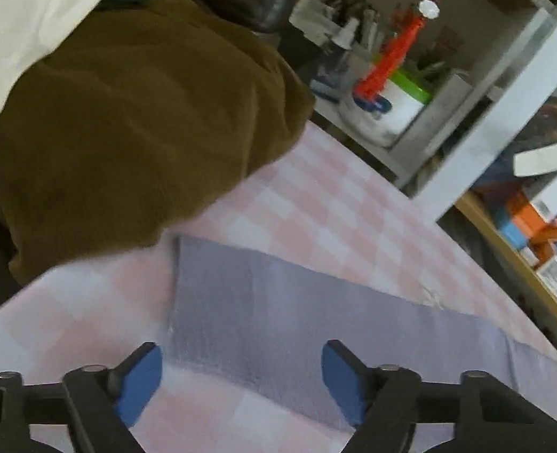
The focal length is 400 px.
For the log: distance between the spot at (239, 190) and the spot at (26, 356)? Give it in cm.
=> 17.9
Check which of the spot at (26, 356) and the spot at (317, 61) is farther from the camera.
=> spot at (317, 61)
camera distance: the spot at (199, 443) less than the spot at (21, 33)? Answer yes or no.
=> Yes
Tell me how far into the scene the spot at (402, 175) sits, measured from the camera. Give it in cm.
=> 49.4
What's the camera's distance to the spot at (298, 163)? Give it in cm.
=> 34.9
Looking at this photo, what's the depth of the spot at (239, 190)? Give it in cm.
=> 27.1
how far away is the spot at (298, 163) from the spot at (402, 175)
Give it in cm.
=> 20.4
